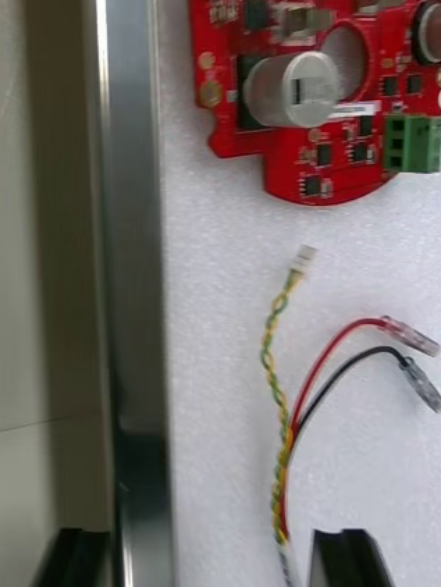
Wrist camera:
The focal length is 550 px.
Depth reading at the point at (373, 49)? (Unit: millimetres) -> 151 mm.
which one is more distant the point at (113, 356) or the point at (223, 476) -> The point at (223, 476).
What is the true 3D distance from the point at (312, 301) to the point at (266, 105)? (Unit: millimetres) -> 66 mm.
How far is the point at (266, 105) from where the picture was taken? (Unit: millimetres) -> 125 mm.
